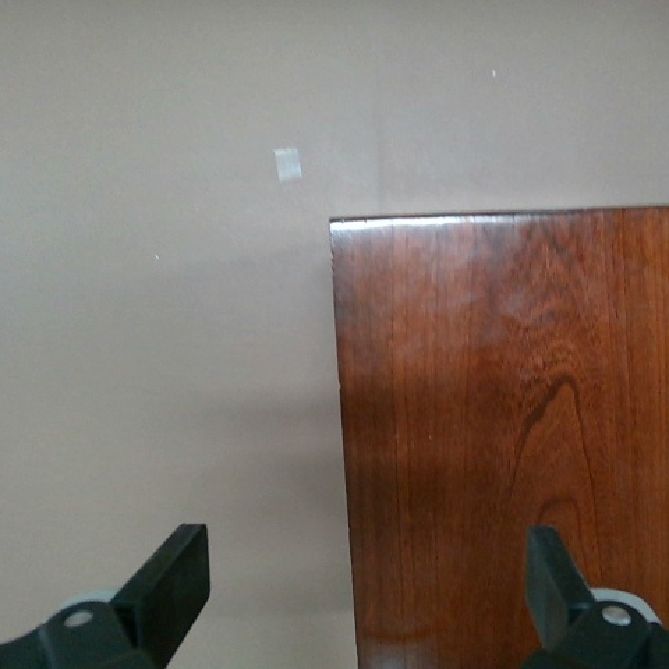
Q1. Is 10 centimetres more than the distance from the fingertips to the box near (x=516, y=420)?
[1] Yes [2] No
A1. [2]

